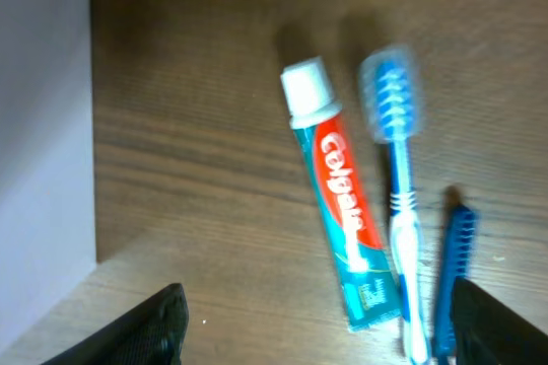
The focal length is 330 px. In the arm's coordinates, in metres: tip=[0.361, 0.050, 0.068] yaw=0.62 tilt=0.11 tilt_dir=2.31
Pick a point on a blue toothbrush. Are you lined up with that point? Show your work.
Blue toothbrush: at (392, 96)
Going straight down, the gripper lands at: (309, 201)
Gap right in the image: about 0.033 m
Gap up in the image: about 0.054 m
Image right, in the arm's axes = (cos(yaw), sin(yaw)) = (cos(0.62), sin(0.62)) = (0.814, 0.581)
Image up, in the arm's axes = (-sin(yaw), cos(yaw)) = (-0.581, 0.814)
Move = gap right * image right + gap up * image up = 0.033 * (0.814, 0.581) + 0.054 * (-0.581, 0.814) = (-0.005, 0.063) m
New position = tip + move = (0.361, 0.050) + (-0.005, 0.063) = (0.356, 0.113) m
Length of the move = sqrt((-0.005)^2 + 0.063^2) = 0.063 m
Lined up (within 0.02 m)? 0.063 >= 0.02, so no
